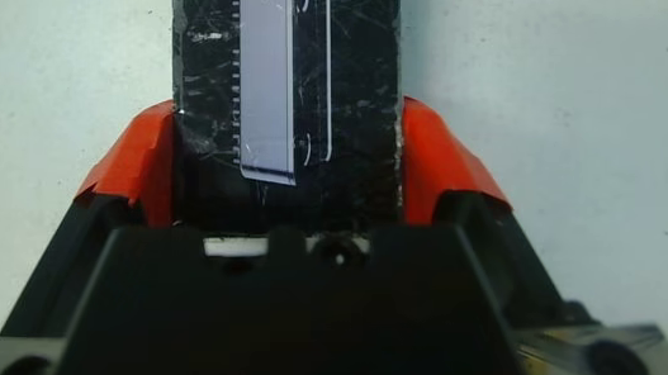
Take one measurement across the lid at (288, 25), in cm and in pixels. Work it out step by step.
True span ≈ 6.1 cm
Opposite edges: (174, 27), (399, 25)
Apparent span = √((399 - 174)² + (27 - 25)²) = 225 px
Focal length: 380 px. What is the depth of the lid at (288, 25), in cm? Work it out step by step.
Distance from the camera = focal length × true span / apparent span = 380 × 6.1 / 225 = 10.3 cm
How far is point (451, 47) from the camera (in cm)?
14.1
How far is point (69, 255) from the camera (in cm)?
6.9
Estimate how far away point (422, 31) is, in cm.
14.2
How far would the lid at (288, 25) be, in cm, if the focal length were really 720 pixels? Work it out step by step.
Distance from the camera = focal length × true span / apparent span = 720 × 6.1 / 225 = 19.5 cm
